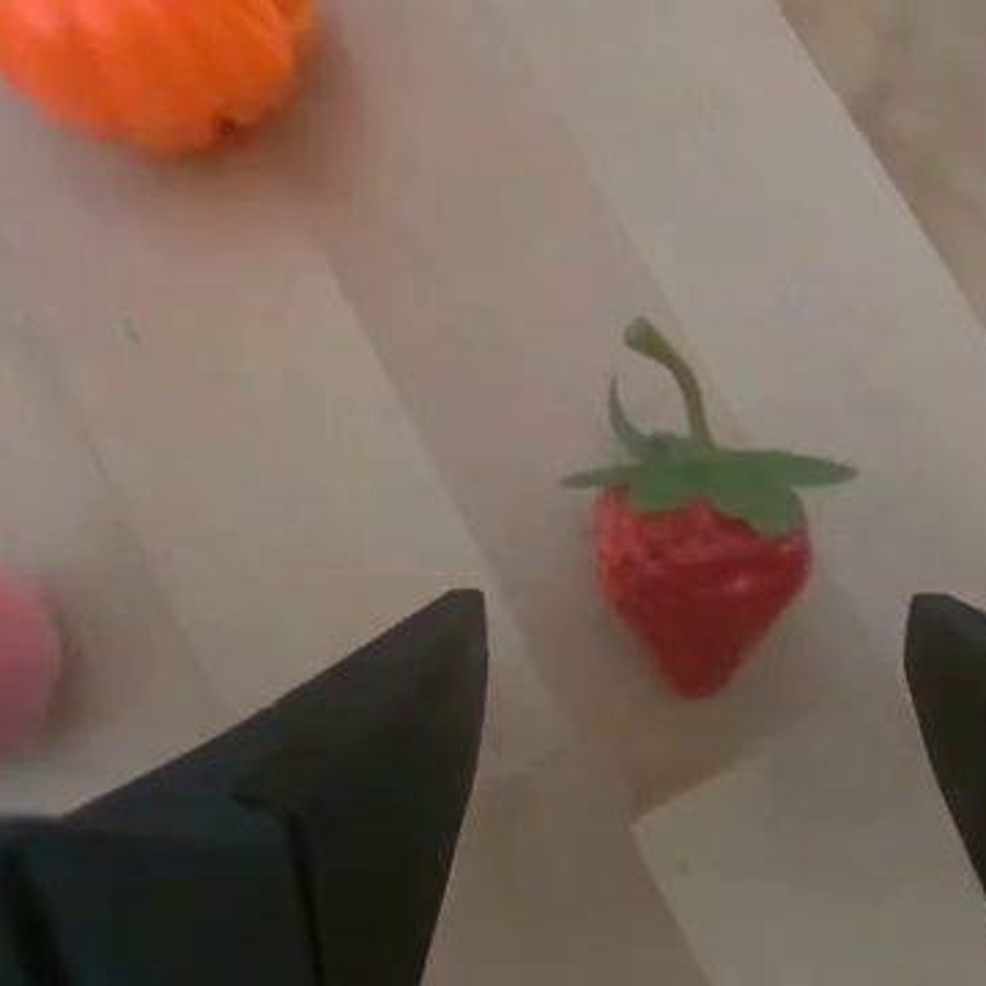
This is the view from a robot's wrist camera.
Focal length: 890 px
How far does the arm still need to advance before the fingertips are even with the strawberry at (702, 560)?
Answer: 1.2 centimeters along the approach axis.
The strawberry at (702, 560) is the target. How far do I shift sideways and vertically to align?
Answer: Adjust 0.1 centimeters left and 0.5 centimeters up.
